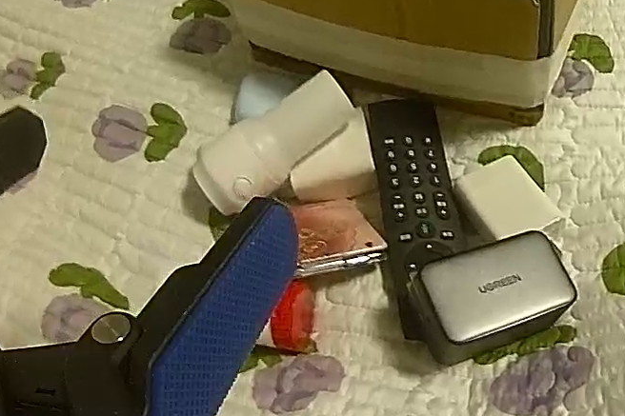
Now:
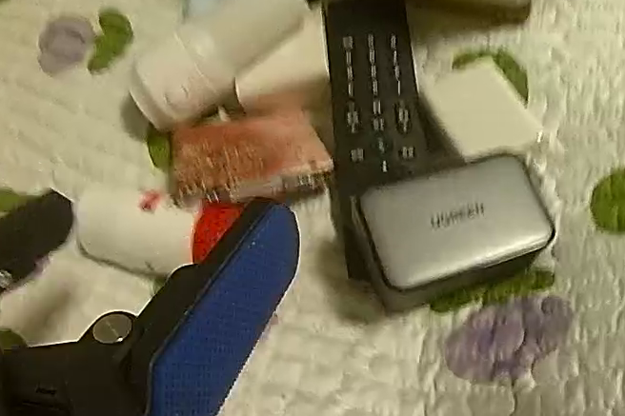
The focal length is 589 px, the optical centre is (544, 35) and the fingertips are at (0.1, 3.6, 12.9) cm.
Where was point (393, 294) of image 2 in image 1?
[451, 349]
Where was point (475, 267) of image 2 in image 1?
[514, 325]
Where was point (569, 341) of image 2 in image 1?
[593, 378]
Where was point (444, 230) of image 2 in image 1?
[490, 296]
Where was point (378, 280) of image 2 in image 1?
[438, 338]
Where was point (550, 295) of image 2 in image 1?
[573, 345]
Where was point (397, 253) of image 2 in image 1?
[454, 316]
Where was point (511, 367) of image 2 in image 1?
[546, 402]
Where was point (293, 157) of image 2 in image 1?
[351, 240]
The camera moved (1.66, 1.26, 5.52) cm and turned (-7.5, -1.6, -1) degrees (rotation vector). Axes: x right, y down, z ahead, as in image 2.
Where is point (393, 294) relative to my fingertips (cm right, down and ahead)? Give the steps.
Same point in image 1: (451, 349)
Lens distortion: large, but it mostly cancels out here
Corrected for the turn = (451, 349) rotated by (7.5, 1.6, 1) degrees = (468, 254)
Shift in x = 468 − 393 = 75 px
Pixels from centre = 468 − 544 = -76 px
Depth = (focal length × move right − pixels from centre × move ahead) ÷ shift = (589 × 1.66 − (-76) × 5.52) ÷ 75 = (977.74 − (-419.52)) ÷ 75 = 1397.26 ÷ 75 = 18.6 cm
Right of the camera ≈ -5.3 cm
Down from the camera ≈ 9.1 cm
From the fingertips = (right, down, depth) − fingertips = (-5.3, 9.1, 18.6) − (0.1, 3.6, 12.9) = (-5.4, 5.5, 5.7) cm
Between the fingers? no
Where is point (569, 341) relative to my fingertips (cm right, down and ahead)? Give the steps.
Same point in image 1: (593, 378)
Lens distortion: too large to triangulate
Depth ≈ 18.1 cm
Right of the camera ≈ 0.8 cm
Down from the camera ≈ 10.4 cm
From the fingertips = (right, down, depth) − fingertips = (0.8, 10.4, 18.1) − (0.1, 3.6, 12.9) = (0.7, 6.8, 5.2) cm
Between the fingers? no
